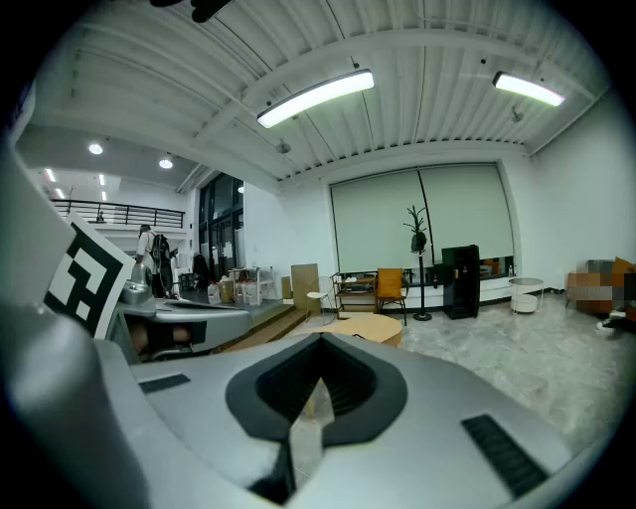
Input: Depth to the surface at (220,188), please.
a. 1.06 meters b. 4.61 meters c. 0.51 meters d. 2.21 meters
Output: b. 4.61 meters
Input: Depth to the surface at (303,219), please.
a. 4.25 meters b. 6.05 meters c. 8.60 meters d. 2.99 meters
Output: d. 2.99 meters
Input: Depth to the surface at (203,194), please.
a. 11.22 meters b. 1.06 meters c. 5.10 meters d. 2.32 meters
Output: c. 5.10 meters
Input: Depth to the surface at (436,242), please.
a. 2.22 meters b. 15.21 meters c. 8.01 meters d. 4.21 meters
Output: a. 2.22 meters
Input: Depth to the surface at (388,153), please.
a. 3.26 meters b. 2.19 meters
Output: b. 2.19 meters
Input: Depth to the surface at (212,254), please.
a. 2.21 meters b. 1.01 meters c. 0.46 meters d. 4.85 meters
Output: d. 4.85 meters
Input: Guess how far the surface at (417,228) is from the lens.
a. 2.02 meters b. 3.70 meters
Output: a. 2.02 meters
